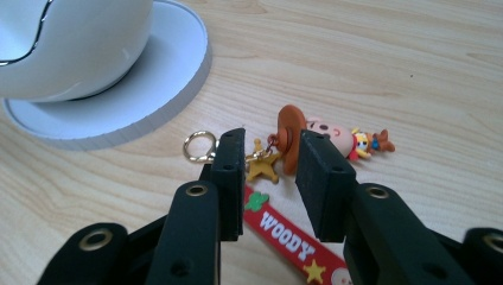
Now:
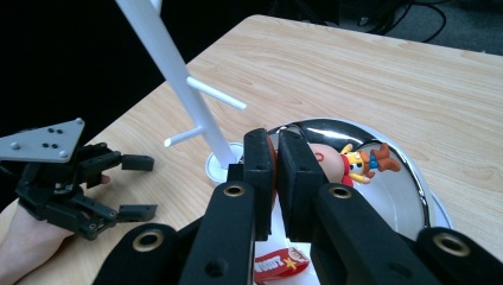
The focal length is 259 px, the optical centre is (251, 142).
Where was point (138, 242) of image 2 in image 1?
on the gripper
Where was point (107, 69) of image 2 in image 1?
out of view
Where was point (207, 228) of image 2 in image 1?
on the gripper
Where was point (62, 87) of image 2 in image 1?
out of view
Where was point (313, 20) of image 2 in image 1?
out of view
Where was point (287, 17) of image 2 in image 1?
out of view
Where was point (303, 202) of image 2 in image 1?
on the gripper
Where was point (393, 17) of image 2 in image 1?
out of view
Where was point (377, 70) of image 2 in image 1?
out of view
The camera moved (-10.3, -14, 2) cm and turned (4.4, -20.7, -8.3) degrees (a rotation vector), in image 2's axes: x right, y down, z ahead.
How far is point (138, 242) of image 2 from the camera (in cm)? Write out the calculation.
In image 1: it moves with the camera, so can't triangulate
Depth by eye ≈ 5.7 cm
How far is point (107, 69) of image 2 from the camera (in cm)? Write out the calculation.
In image 1: out of view, so can't triangulate
Depth by eye ≈ 78.6 cm
